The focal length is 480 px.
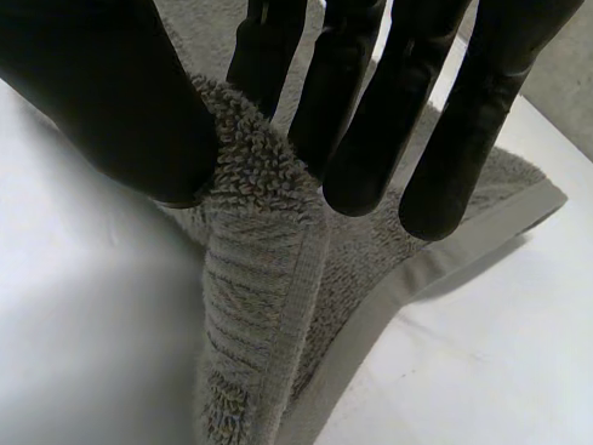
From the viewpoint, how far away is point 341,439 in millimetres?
184

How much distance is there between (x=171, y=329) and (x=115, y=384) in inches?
1.13

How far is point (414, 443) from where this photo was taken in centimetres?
20.0

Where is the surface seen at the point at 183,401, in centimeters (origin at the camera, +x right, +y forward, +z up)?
(-3.9, 16.3, -6.2)

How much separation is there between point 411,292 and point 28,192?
0.618 feet

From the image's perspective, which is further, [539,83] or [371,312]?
[539,83]

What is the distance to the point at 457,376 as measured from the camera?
238 mm

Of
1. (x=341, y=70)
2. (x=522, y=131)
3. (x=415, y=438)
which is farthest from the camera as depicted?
(x=522, y=131)

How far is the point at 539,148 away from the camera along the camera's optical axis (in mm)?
537

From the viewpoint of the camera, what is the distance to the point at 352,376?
20.6 centimetres

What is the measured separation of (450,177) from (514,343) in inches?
7.88

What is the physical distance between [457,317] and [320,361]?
0.103m

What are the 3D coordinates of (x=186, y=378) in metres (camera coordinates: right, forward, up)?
(-0.039, 0.168, -0.056)

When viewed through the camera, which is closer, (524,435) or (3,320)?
(3,320)

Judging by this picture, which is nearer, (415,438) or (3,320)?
(3,320)

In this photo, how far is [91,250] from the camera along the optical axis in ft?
0.599

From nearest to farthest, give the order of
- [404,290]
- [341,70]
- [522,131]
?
[341,70]
[404,290]
[522,131]

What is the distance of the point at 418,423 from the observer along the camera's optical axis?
20.7cm

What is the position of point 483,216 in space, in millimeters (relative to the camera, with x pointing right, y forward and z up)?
(116, 300, 4)

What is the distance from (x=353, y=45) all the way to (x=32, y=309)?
0.134 metres

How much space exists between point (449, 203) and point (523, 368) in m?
0.194

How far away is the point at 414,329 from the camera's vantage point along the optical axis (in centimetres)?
24.4

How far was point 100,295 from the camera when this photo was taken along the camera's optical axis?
173 millimetres
